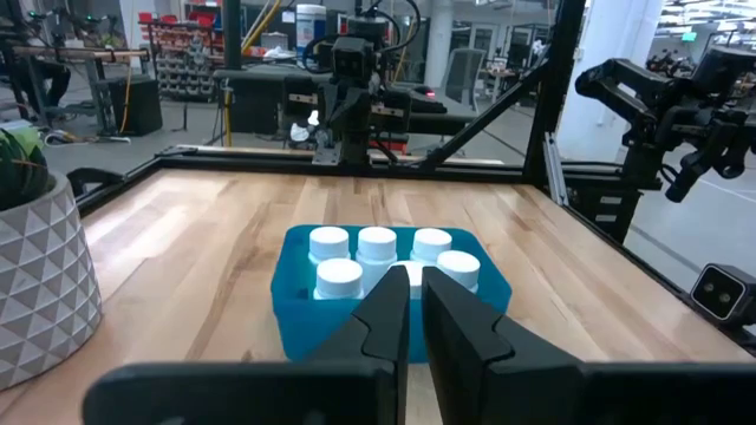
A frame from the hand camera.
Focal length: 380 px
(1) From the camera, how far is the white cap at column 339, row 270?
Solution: about 300 mm
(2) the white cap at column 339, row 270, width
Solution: about 32 mm
